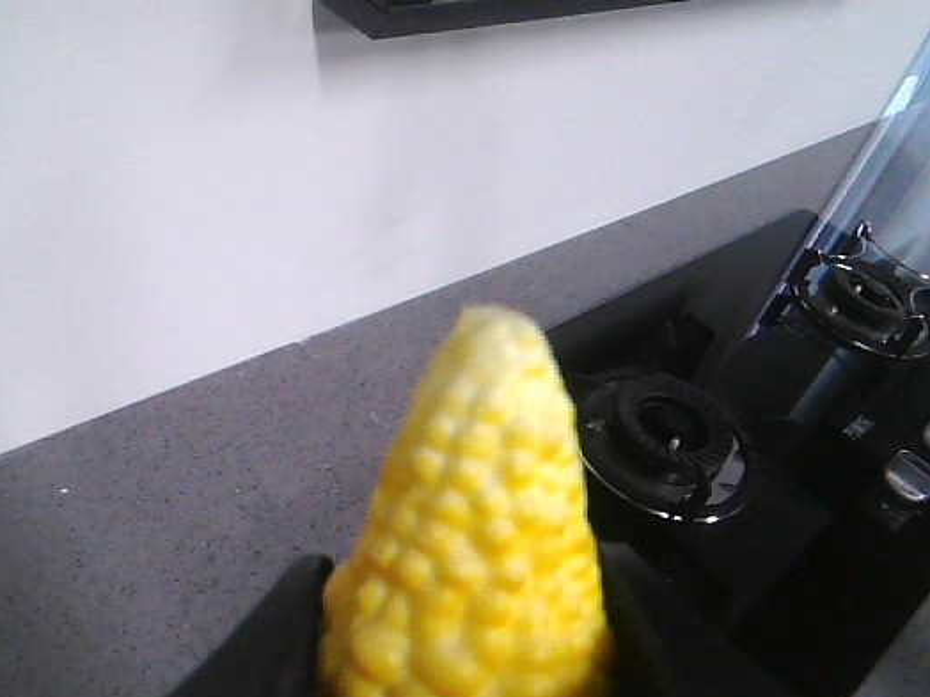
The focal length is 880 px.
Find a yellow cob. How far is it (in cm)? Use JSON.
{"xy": [467, 642], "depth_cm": 9.3}
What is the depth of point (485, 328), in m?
0.101
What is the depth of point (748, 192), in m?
1.224
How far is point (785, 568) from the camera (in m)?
0.723
